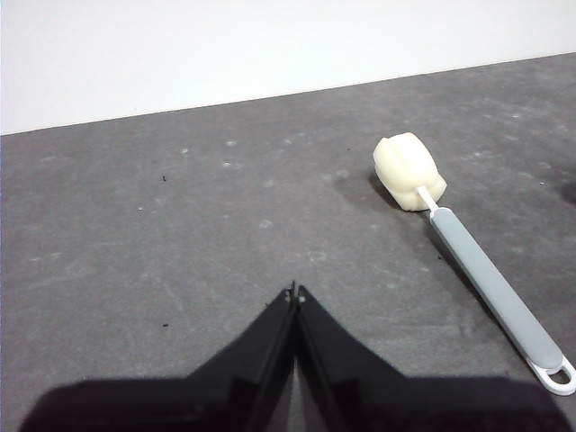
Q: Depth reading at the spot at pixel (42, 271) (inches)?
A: 13.7
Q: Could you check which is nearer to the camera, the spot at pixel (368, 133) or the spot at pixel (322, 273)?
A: spot at pixel (322, 273)
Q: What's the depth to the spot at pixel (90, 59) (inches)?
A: 25.2
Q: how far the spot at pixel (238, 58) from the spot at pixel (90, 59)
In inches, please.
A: 9.2
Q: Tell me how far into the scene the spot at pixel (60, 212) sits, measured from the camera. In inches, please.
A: 16.9
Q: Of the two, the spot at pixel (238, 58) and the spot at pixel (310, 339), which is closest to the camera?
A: spot at pixel (310, 339)
